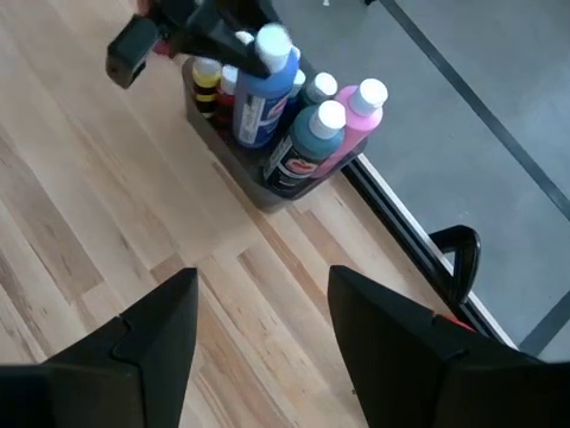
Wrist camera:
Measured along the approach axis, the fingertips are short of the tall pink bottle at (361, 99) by 10.5 inches.
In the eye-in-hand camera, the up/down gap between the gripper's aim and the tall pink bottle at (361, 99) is 1.3 inches up.
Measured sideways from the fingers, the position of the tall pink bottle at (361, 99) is 4.1 inches right.
